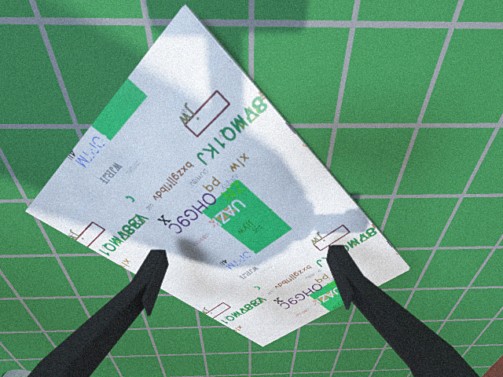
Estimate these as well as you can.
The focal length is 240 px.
### Side offset from my fingertips to the spot at [343, 203]?
(A) right by 2 inches (B) left by 2 inches
A

### Side of the book with respect to the end effector: left or right?
(A) left (B) right
A

### Where does the spot at [404, 90] sit laterally compared with the fingertips?
(A) left by 3 inches (B) right by 3 inches
B

### How long is a straight line from the fingertips to the spot at [222, 297]?
(A) 3 inches (B) 1 inch (C) 2 inches
A

